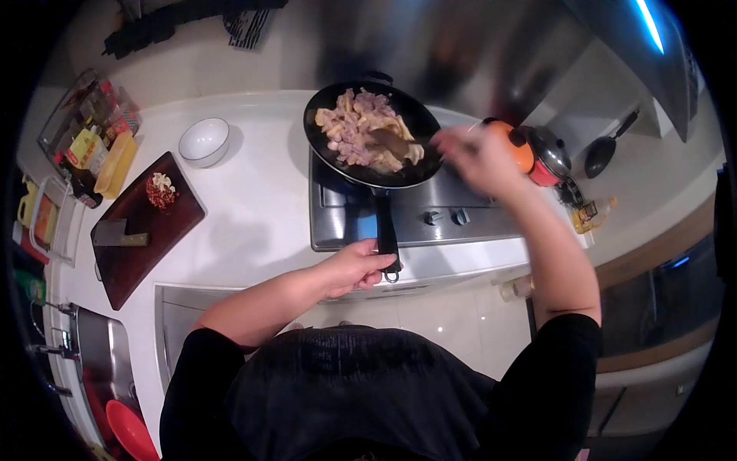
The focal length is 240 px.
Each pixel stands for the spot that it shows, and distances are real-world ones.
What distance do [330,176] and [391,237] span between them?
294mm

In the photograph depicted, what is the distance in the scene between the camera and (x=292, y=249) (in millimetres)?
506

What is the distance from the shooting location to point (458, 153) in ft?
0.82

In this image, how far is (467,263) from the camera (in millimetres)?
604

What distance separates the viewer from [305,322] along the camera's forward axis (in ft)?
3.87

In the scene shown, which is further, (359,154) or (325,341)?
(359,154)

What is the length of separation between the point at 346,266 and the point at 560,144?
3.356ft

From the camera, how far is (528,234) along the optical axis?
0.759 feet

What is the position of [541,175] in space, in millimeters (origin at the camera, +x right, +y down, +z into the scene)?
(847, -232, 938)

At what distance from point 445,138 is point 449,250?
1.303ft

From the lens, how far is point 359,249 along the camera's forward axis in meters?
0.33

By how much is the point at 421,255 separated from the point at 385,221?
0.728ft

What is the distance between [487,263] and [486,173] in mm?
487

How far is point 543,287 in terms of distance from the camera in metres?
0.23

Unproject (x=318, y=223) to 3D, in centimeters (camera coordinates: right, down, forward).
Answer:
(-12.2, 0.3, 53.0)

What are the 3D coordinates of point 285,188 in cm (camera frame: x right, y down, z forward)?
(-21.3, -8.3, 55.3)

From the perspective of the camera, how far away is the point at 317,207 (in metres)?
0.55

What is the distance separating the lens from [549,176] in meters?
0.95

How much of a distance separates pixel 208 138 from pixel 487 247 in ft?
2.78
